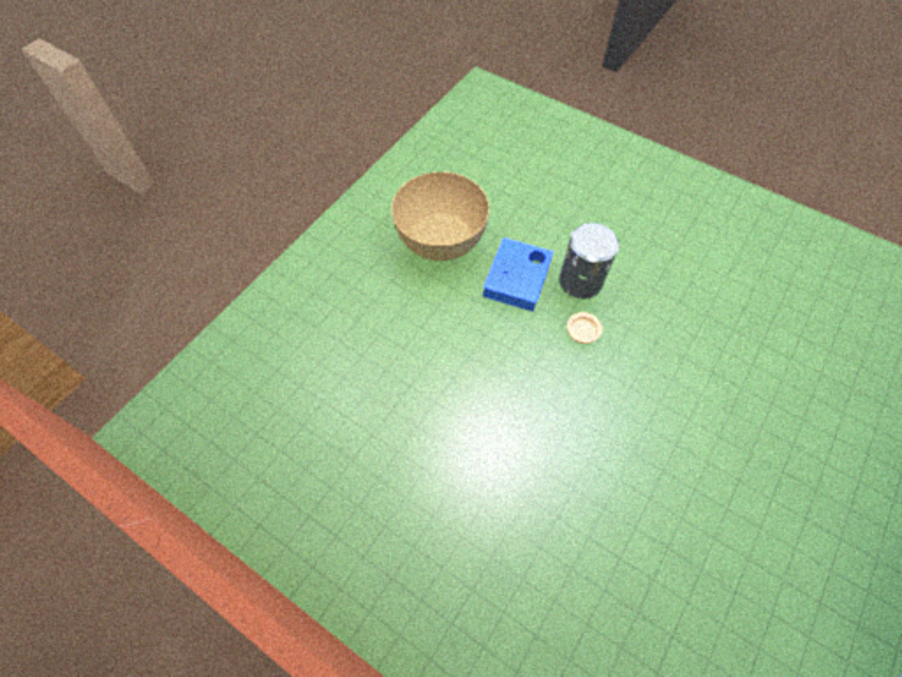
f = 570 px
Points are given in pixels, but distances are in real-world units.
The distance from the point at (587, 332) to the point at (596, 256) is 5 in.
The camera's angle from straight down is 30 degrees.
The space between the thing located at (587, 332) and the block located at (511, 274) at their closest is 2 in.
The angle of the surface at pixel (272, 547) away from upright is 90 degrees.
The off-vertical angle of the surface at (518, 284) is 90 degrees.
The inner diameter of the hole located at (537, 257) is 1 in.
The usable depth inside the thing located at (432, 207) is 3 in.
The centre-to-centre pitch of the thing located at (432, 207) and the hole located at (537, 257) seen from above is 7 in.
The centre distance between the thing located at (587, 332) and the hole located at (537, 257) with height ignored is 6 in.
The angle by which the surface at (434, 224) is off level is 1 degree.
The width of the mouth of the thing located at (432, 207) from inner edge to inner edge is 6 in.
